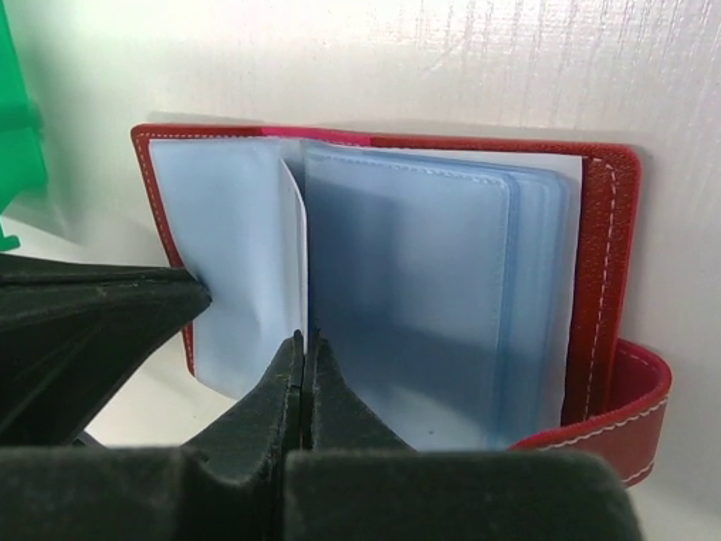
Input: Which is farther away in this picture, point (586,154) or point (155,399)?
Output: Point (155,399).
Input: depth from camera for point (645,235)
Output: 11.2cm.
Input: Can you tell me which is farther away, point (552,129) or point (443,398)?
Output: Point (443,398).
